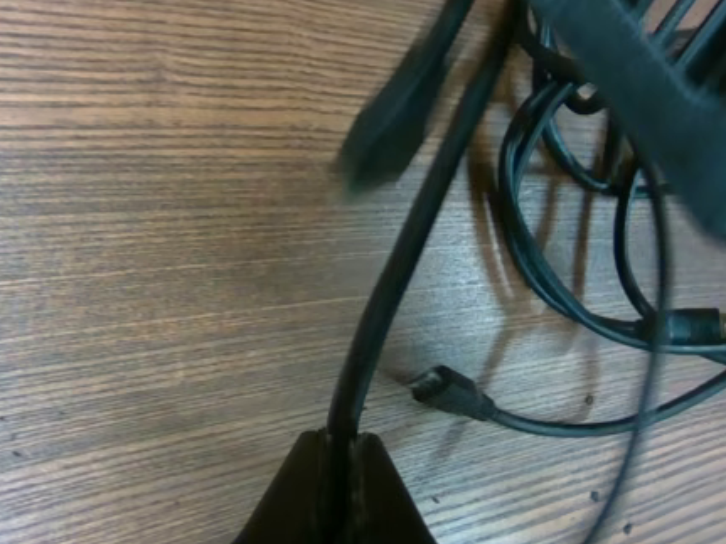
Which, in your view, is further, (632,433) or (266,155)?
(632,433)

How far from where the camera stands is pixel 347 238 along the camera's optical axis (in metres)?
0.18

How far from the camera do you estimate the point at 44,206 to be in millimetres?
140

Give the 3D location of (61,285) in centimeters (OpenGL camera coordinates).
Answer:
(-8.1, -0.4, -14.3)

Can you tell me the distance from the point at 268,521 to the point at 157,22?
0.463 feet

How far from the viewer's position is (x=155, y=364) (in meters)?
0.15

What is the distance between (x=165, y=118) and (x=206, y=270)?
0.148ft

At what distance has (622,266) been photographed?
24.1cm

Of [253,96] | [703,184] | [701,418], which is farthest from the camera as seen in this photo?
[701,418]

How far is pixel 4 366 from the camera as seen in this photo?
0.451ft

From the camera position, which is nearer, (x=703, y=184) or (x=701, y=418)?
(x=703, y=184)

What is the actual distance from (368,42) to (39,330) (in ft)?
0.44

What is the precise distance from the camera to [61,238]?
142 millimetres

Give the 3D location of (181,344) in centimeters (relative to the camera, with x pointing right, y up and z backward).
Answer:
(-5.3, -2.1, -15.8)

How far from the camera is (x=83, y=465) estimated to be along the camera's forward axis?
0.15 m

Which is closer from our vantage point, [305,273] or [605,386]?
[305,273]

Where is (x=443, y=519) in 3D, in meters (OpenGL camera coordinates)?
(0.030, -0.093, -0.206)

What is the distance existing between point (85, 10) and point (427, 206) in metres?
0.12

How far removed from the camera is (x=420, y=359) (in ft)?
0.65

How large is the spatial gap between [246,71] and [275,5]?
23 mm

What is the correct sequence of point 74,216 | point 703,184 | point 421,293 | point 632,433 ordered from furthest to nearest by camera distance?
point 632,433 → point 421,293 → point 74,216 → point 703,184

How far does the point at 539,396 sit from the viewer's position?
22.6 centimetres

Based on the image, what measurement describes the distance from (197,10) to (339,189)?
6.8 centimetres
